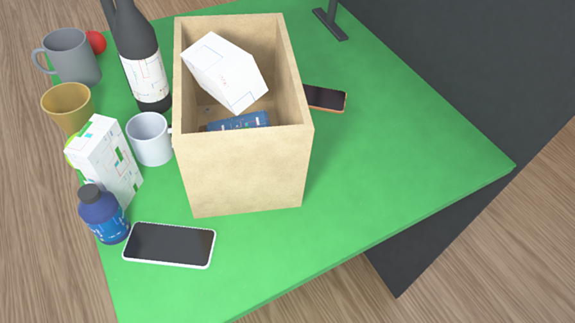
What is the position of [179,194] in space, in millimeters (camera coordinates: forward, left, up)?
(716, 207, -63)

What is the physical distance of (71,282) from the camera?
59.21 inches

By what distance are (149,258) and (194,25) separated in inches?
16.70

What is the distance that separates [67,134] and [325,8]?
0.787m

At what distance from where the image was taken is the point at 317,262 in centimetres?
65.1

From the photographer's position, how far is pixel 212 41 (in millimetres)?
614

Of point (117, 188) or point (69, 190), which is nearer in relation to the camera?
point (117, 188)

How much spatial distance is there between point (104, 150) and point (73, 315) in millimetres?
1172

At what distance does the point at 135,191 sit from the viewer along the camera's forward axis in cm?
70.9

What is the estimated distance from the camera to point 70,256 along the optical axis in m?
1.568

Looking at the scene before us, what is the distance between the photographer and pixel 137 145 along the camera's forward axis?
2.298 feet

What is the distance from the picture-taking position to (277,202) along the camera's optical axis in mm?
689

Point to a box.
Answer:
(225, 72)

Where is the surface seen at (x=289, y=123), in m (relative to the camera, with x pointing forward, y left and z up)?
(0.676, -0.004, 0.069)

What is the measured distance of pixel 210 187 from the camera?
0.614 meters

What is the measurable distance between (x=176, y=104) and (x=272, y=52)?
0.948 feet

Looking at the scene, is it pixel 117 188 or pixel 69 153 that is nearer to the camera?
pixel 69 153

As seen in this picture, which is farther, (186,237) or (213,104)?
(213,104)

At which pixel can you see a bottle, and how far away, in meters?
(103, 215), 0.579 meters

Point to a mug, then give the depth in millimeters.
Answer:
(148,130), 767 millimeters
